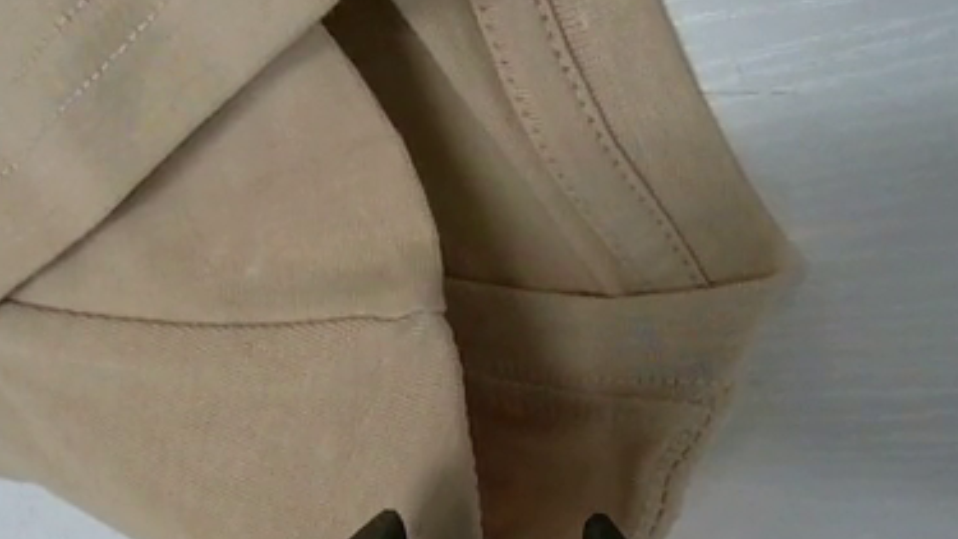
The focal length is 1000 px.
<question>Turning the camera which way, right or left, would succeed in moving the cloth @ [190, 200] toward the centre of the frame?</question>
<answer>left</answer>
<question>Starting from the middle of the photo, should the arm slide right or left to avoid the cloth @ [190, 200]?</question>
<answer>right</answer>
